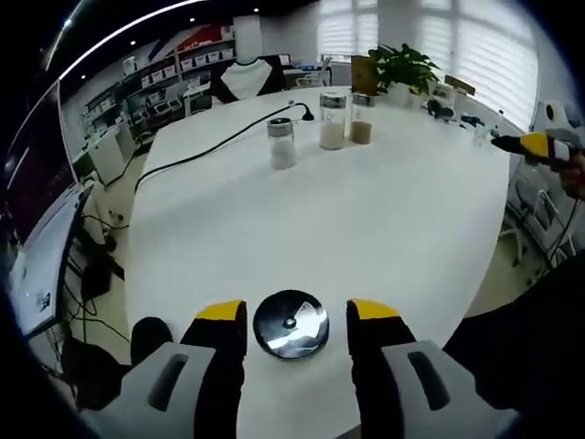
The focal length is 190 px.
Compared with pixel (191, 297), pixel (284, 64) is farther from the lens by 235.6 cm.
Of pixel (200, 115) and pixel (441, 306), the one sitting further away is pixel (200, 115).
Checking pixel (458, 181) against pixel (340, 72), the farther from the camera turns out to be pixel (340, 72).
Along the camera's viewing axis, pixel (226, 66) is 86.9 cm out.
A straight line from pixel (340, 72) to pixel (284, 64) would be 104.7 cm long.
